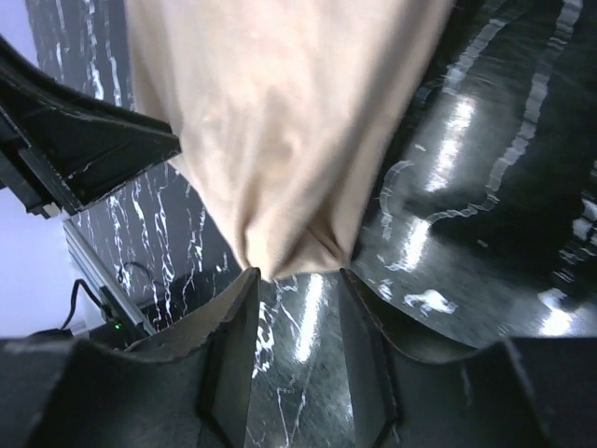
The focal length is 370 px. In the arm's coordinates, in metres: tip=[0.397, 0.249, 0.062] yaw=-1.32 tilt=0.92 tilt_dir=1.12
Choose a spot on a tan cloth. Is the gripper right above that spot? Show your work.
Tan cloth: at (283, 95)
Where the gripper would land: (371, 242)
Offset right in the picture ≈ -0.045 m
Offset up in the picture ≈ 0.070 m
Picture right, in the arm's axes = (cos(yaw), sin(yaw)) = (cos(-1.32), sin(-1.32)) = (0.248, -0.969)
Picture up, in the arm's axes = (-sin(yaw), cos(yaw)) = (0.969, 0.248)
Move = offset right · picture right + offset up · picture up = -0.045 · (0.248, -0.969) + 0.070 · (0.969, 0.248) = (0.057, 0.061) m
Target = tip + move = (0.397, 0.249) + (0.057, 0.061) = (0.454, 0.310) m
Length of the move = √(0.057² + 0.061²) = 0.083 m
Lined up (within 0.02 m)? 0.083 ≥ 0.02, so no
